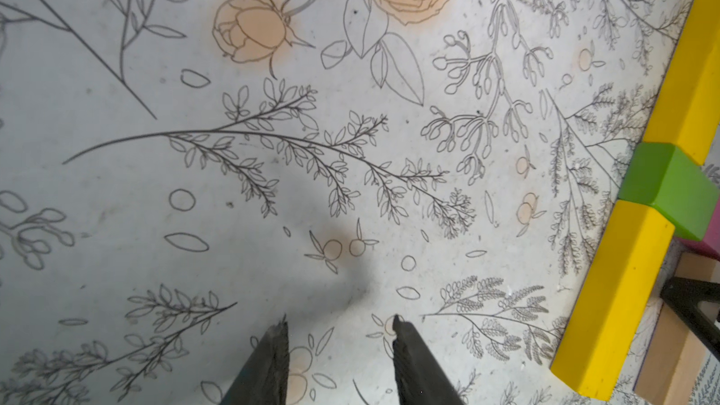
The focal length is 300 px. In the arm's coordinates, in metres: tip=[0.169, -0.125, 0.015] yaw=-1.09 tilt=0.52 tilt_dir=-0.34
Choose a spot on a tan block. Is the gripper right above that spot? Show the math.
Tan block: at (675, 358)
Where the gripper would land: (324, 320)
Gap right in the picture ≈ 0.218 m
Gap up in the picture ≈ -0.069 m
Picture right, in the arm's axes = (cos(yaw), sin(yaw)) = (cos(-1.09), sin(-1.09)) = (0.462, -0.887)
Picture up, in the arm's axes = (-sin(yaw), cos(yaw)) = (0.887, 0.462)
Move = gap right * picture right + gap up * picture up = 0.218 * (0.462, -0.887) + (-0.069) * (0.887, 0.462) = (0.040, -0.225) m
Target = tip + move = (0.169, -0.125) + (0.040, -0.225) = (0.209, -0.350) m
Distance to move = sqrt(0.040^2 + (-0.225)^2) = 0.229 m
Lined up (within 0.02 m)? 0.229 >= 0.02, so no
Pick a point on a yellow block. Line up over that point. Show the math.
Yellow block: at (636, 239)
Where the gripper would land: (324, 320)
Gap right in the picture ≈ 0.153 m
Gap up in the picture ≈ 0.010 m
Picture right, in the arm's axes = (cos(yaw), sin(yaw)) = (cos(-1.09), sin(-1.09)) = (0.462, -0.887)
Picture up, in the arm's axes = (-sin(yaw), cos(yaw)) = (0.887, 0.462)
Move = gap right * picture right + gap up * picture up = 0.153 * (0.462, -0.887) + 0.010 * (0.887, 0.462) = (0.080, -0.131) m
Target = tip + move = (0.169, -0.125) + (0.080, -0.131) = (0.249, -0.256) m
Distance to move = sqrt(0.080^2 + (-0.131)^2) = 0.153 m
Lined up before the move (within 0.02 m)? 0.153 >= 0.02, so no
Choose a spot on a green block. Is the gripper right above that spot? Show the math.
Green block: at (666, 183)
Where the gripper would land: (324, 320)
Gap right in the picture ≈ 0.169 m
Gap up in the picture ≈ 0.035 m
Picture right, in the arm's axes = (cos(yaw), sin(yaw)) = (cos(-1.09), sin(-1.09)) = (0.462, -0.887)
Picture up, in the arm's axes = (-sin(yaw), cos(yaw)) = (0.887, 0.462)
Move = gap right * picture right + gap up * picture up = 0.169 * (0.462, -0.887) + 0.035 * (0.887, 0.462) = (0.109, -0.134) m
Target = tip + move = (0.169, -0.125) + (0.109, -0.134) = (0.278, -0.259) m
Distance to move = sqrt(0.109^2 + (-0.134)^2) = 0.173 m
Lined up (within 0.02 m)? 0.173 >= 0.02, so no
